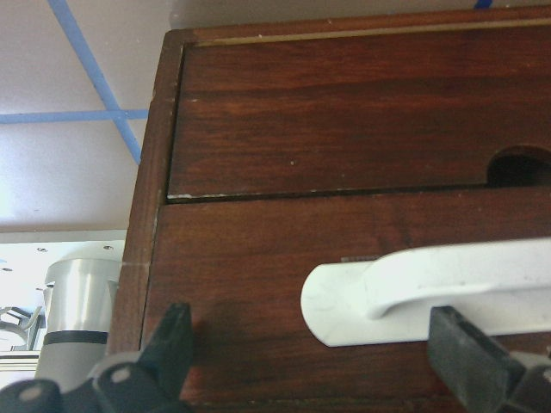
Query: Check whether the drawer at (x=241, y=284) sits less than 4.4 centimetres away from the jaw tips.
A: No B: Yes
Result: B
Query: alignment move for the white handle at (x=413, y=288)?
A: left by 3.1 centimetres, up by 1.8 centimetres B: right by 3.1 centimetres, up by 1.8 centimetres
Result: B
